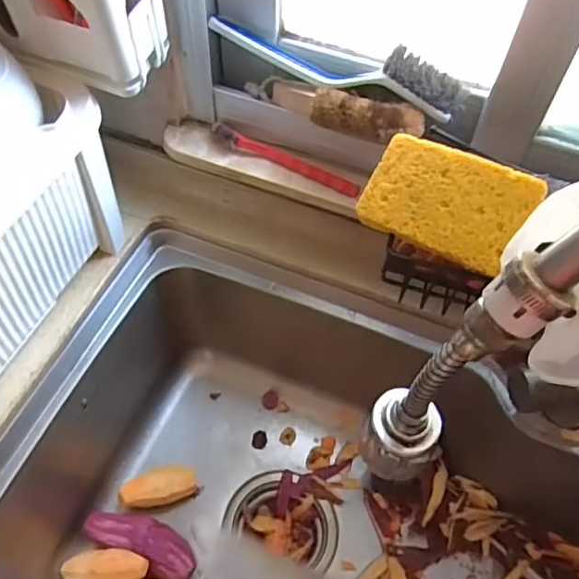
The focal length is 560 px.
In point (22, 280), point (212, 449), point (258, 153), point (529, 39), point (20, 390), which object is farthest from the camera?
point (212, 449)

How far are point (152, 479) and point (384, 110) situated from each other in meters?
0.495

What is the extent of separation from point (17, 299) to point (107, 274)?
12.6cm

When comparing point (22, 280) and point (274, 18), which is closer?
point (22, 280)

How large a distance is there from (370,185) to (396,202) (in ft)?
0.075

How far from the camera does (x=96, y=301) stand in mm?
597

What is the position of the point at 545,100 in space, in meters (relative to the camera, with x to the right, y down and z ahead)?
(0.206, -0.152, 0.454)

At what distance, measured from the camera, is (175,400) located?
2.513ft

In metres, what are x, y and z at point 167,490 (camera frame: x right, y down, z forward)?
(-0.148, 0.244, 0.685)

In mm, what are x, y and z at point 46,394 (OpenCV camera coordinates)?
(-238, 103, 553)

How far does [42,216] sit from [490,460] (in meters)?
0.673

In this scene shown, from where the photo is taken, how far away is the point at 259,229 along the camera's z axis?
67.9cm

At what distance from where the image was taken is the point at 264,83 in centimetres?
57.4

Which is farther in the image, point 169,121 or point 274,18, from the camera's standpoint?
point 169,121

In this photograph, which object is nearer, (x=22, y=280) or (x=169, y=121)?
(x=22, y=280)

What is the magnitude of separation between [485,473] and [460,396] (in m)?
0.112

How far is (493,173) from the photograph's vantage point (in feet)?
1.215

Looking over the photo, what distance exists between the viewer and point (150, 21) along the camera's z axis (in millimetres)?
480

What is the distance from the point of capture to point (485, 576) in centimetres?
67.6

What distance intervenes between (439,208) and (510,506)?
22.60 inches

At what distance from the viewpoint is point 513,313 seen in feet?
0.798

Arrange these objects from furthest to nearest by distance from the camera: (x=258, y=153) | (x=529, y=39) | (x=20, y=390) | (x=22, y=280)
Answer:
1. (x=258, y=153)
2. (x=20, y=390)
3. (x=22, y=280)
4. (x=529, y=39)

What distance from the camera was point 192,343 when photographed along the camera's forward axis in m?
0.777
